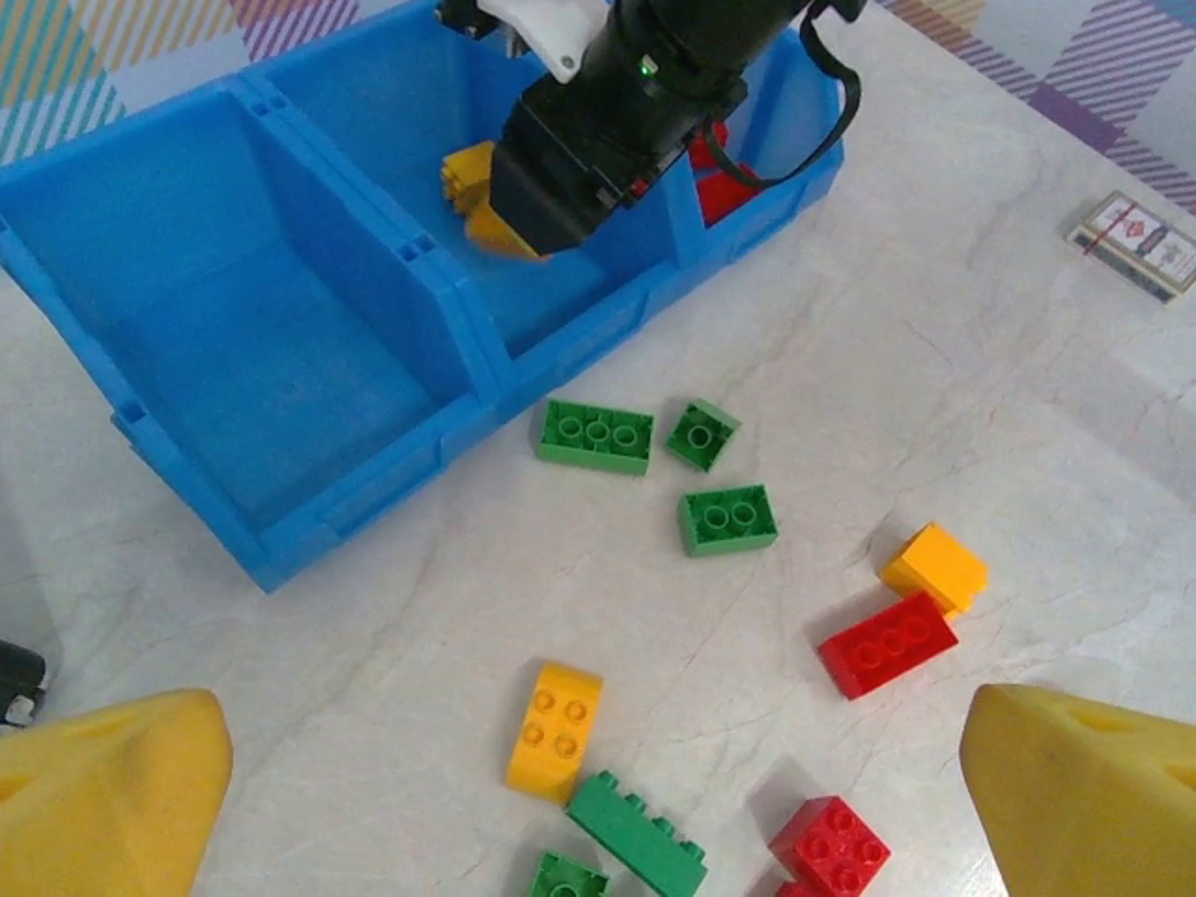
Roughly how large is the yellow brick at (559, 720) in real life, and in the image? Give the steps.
Real size ≈ 6.0 cm
Opposite edges: (535, 794), (576, 670)
Apparent size = √((576 - 535)² + (794 - 670)²) = 131 px
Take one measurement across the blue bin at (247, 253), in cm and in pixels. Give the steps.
Real size ≈ 24.7 cm
Opposite edges: (307, 48), (552, 389)
Apparent size = √((552 - 307)² + (389 - 48)²) = 420 px
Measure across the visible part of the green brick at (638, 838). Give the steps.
Real size ≈ 2.2 cm
Opposite edges: (620, 861), (654, 819)
Apparent size = √((654 - 620)² + (861 - 819)²) = 54 px
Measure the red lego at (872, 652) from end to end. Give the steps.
Real size ≈ 6.7 cm
Opposite edges: (832, 674), (943, 616)
Apparent size = √((943 - 832)² + (674 - 616)²) = 125 px
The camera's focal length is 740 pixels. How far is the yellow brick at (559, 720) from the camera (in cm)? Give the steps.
Distance from the camera = focal length · real size / apparent size = 740 · 6.0 / 131 = 33.9 cm
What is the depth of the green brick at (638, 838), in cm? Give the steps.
Distance from the camera = focal length · real size / apparent size = 740 · 2.2 / 54 = 30.1 cm
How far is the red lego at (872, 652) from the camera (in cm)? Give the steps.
Distance from the camera = focal length · real size / apparent size = 740 · 6.7 / 125 = 39.7 cm
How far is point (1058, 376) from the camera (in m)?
0.50
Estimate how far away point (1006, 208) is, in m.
0.58
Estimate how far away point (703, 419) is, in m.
0.43
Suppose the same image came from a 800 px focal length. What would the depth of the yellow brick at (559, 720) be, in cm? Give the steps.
Distance from the camera = focal length · real size / apparent size = 800 · 6.0 / 131 = 36.6 cm
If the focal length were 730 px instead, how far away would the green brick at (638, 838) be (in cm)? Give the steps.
Distance from the camera = focal length · real size / apparent size = 730 · 2.2 / 54 = 29.7 cm
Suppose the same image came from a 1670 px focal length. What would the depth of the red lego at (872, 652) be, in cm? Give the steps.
Distance from the camera = focal length · real size / apparent size = 1670 · 6.7 / 125 = 89.5 cm
